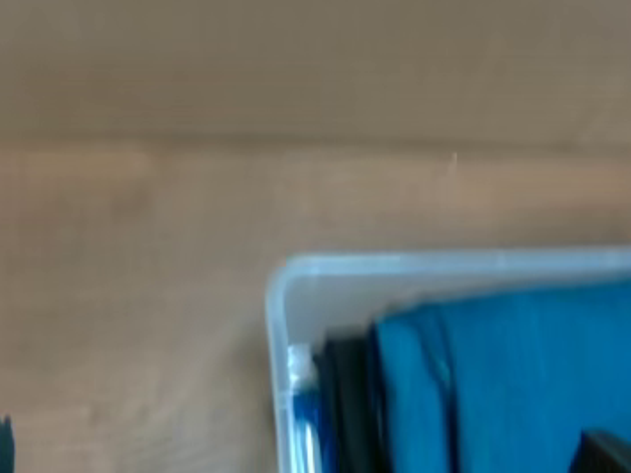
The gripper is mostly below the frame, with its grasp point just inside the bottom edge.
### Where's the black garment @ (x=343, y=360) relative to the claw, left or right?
The black garment @ (x=343, y=360)? right.

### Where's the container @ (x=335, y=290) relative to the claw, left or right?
The container @ (x=335, y=290)? right.

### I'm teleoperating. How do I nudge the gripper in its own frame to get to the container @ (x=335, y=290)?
Shift 3.0 cm right, 11.9 cm down and 25.6 cm forward.

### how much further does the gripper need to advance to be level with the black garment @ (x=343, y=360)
The black garment @ (x=343, y=360) is 24.2 cm ahead.

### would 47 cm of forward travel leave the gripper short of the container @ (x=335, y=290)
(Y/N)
N.

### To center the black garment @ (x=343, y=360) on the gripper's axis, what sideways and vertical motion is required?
It's 3.6 cm right and 16.4 cm down.

